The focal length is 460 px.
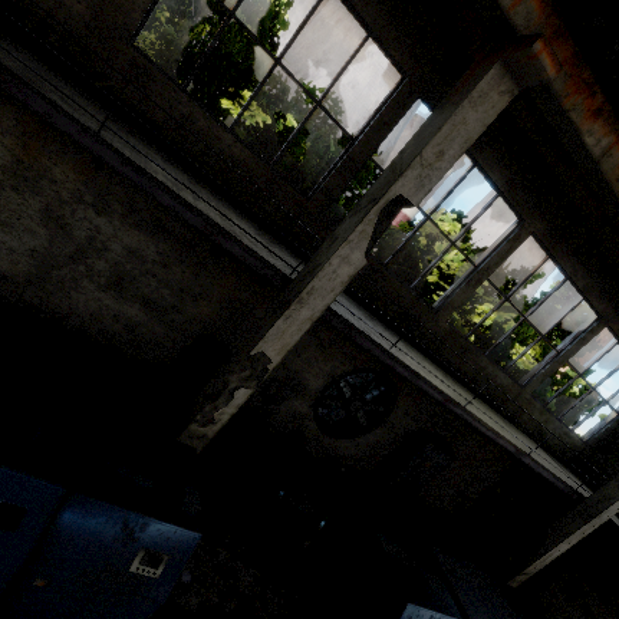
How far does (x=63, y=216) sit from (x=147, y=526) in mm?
5733

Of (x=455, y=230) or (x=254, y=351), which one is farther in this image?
(x=455, y=230)

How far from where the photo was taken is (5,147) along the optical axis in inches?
282

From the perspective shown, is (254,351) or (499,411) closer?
(254,351)

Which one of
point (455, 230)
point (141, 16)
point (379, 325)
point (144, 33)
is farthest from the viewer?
point (455, 230)

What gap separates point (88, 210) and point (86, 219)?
15 centimetres

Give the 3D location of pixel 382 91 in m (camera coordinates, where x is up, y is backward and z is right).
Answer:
(32.26, -74.38, 10.67)

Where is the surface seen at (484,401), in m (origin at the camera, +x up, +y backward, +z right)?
(-2.58, -12.62, 4.73)

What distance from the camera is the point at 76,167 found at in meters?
7.56

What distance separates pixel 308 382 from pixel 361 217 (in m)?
5.49

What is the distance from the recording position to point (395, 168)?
614cm

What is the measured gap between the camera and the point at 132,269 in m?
8.49

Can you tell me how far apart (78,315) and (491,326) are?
47.5 feet

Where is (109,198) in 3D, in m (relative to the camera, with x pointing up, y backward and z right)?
(1.84, -7.89, -3.43)

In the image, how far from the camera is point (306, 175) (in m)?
23.4

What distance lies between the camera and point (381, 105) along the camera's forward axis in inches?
339

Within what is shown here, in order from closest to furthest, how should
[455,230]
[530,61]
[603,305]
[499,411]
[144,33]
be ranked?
[530,61] < [603,305] < [499,411] < [144,33] < [455,230]

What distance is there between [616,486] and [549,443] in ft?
10.1

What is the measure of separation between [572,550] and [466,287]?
963 centimetres

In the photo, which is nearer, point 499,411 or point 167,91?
point 167,91

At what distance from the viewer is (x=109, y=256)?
8.28 m

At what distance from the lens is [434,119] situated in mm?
6065

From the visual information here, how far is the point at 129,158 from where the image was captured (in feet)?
17.9
